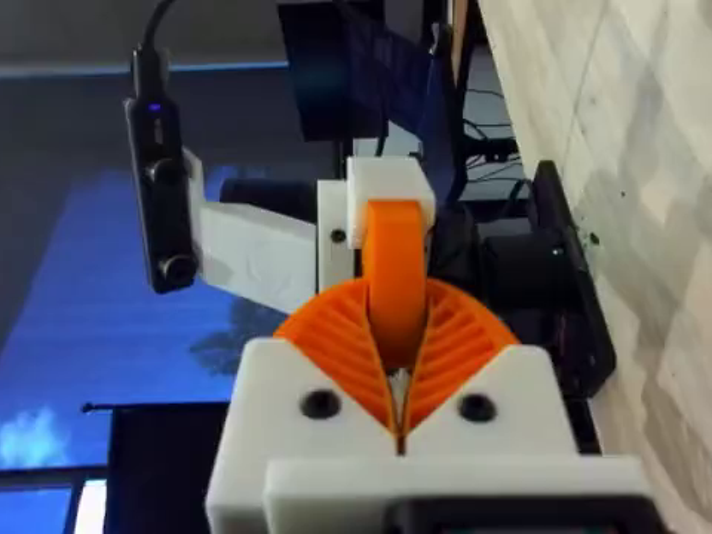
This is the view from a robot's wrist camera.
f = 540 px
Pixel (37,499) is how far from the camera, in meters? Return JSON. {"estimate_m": 2.355}
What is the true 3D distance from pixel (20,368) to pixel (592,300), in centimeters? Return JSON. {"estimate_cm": 280.0}
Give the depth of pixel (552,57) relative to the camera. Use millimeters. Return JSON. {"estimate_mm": 466}
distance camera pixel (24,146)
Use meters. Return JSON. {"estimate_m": 3.077}
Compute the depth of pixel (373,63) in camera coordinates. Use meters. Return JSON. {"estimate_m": 1.085}
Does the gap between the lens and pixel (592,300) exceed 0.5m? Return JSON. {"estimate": false}
